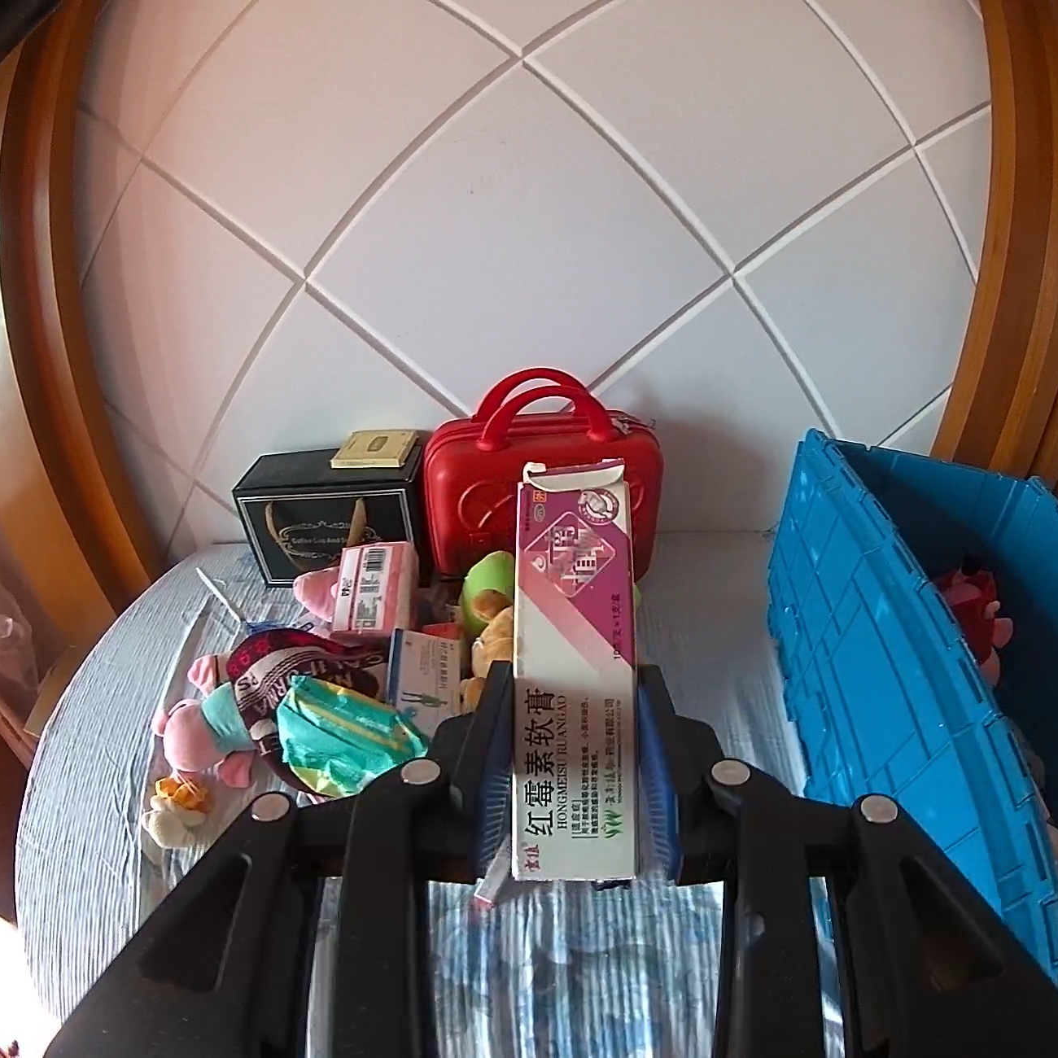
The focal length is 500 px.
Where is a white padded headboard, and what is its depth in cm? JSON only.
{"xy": [539, 245], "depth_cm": 55.8}
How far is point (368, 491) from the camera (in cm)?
60.1
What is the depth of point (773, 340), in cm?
64.8
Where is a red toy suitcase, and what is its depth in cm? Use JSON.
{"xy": [477, 486], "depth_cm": 55.6}
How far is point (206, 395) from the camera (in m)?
0.62
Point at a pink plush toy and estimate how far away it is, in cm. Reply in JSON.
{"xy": [206, 725], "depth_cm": 40.9}
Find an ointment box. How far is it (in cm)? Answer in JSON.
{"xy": [576, 652], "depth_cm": 11.4}
